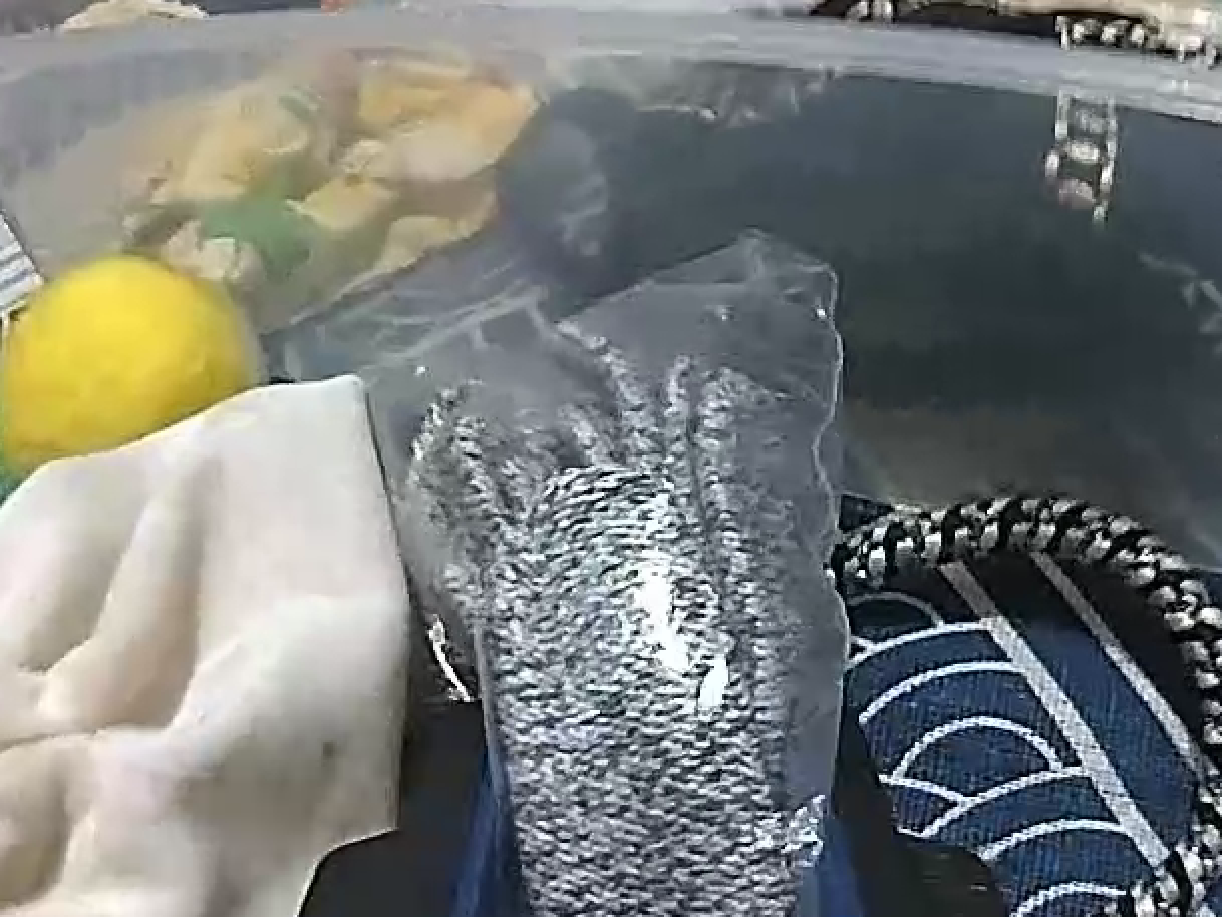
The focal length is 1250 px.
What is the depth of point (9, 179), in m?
0.200
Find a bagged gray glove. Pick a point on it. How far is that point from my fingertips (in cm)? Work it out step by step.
Where the fingertips would meet: at (646, 792), depth ~ 12.9 cm
Bagged gray glove: at (647, 685), depth ~ 10.9 cm
Ahead = object depth - fingertip depth = 10.9 - 12.9 = -2.0 cm
Right of the fingertips ~ 0.0 cm
Down from the fingertips ~ -1.6 cm
Distance = sqrt(ahead**2 + right**2 + down**2) = sqrt((-2.0)**2 + 0.0**2 + (-1.6)**2) = 2.6 cm
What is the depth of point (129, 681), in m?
0.113
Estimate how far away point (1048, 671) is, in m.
0.144
